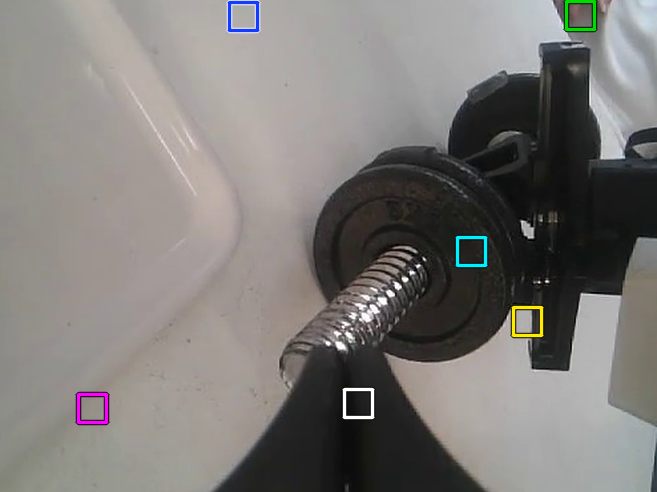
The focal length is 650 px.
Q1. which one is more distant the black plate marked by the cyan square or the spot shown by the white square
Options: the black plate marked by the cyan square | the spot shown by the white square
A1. the black plate marked by the cyan square

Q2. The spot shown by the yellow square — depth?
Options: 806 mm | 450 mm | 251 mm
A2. 450 mm

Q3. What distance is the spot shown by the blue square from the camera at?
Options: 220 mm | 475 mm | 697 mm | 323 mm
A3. 323 mm

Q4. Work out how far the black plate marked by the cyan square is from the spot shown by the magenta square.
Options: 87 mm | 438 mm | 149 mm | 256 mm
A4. 149 mm

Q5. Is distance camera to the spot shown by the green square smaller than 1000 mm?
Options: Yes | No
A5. Yes

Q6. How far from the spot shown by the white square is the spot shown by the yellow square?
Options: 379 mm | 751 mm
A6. 379 mm

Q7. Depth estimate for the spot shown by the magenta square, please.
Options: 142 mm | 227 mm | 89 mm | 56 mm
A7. 227 mm

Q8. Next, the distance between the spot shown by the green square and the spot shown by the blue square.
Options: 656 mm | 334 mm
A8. 656 mm

